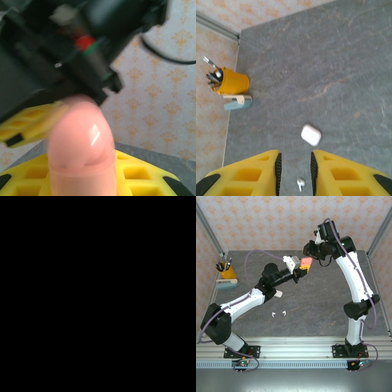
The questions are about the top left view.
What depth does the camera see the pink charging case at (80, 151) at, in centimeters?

~5.0 centimeters

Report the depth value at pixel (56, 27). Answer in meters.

~0.071 meters

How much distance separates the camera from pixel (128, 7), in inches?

~3.4 inches

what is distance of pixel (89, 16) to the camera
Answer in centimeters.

~6.7 centimeters

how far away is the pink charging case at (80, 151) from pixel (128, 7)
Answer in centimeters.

~7.8 centimeters

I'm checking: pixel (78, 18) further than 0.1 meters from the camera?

nope

